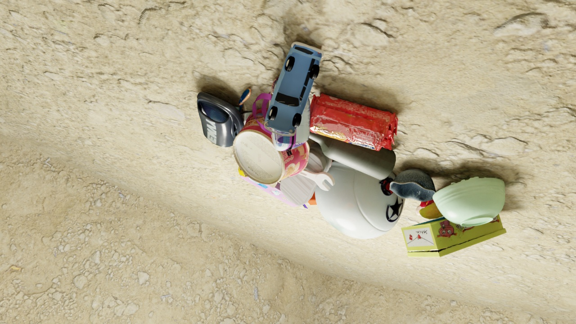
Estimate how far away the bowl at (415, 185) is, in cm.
97.7
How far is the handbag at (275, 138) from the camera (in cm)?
80.8
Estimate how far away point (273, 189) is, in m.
1.310
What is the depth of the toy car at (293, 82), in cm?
67.9
